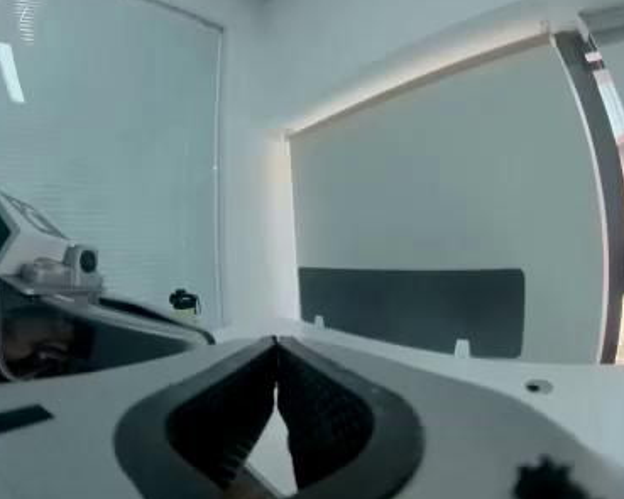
the point at 252,188 vs the point at 443,54 nearer:
The point at 443,54
camera-to-point at 122,241 distance:
77.9 cm
d(the point at 486,347, the point at 252,188):
106.5 cm
nearer to lens (the point at 486,347 / the point at 301,220):
The point at 486,347
the point at 181,16 distance from viewpoint:
81.5 cm
depth reading for the point at 354,142:
102.3 cm
